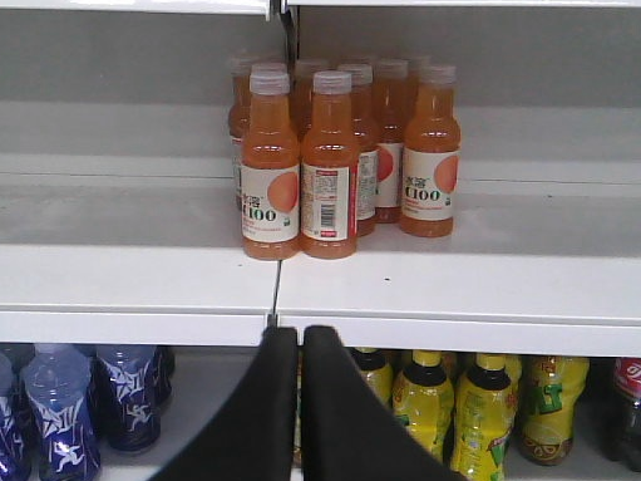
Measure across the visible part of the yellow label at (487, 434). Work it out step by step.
Real size ~ 5.5 cm
Edge pixels: (455, 429), (507, 437)
Apparent size = sqrt((507 - 455)**2 + (437 - 429)**2) = 53 px
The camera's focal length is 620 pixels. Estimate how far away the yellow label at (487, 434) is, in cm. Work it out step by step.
Distance = focal length * real size / apparent size = 620 * 5.5 / 53 = 64.3 cm
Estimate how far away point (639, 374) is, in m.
0.74
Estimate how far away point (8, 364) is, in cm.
70.8
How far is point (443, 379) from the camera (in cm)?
68.0
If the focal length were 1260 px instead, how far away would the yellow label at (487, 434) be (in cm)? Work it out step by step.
Distance = focal length * real size / apparent size = 1260 * 5.5 / 53 = 130.8 cm
